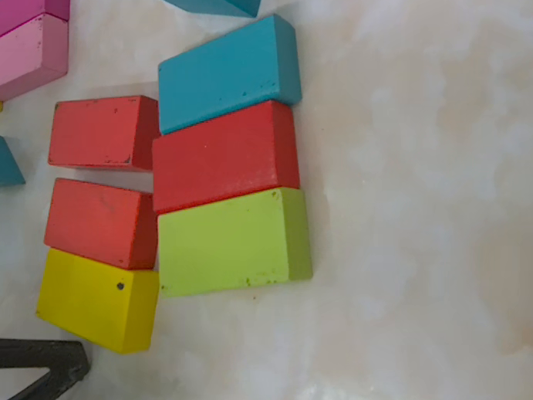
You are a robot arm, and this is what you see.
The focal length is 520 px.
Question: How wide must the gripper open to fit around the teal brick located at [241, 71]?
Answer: Maybe 0.029 m.

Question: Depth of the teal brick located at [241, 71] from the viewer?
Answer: The camera is 0.196 m from the teal brick located at [241, 71].

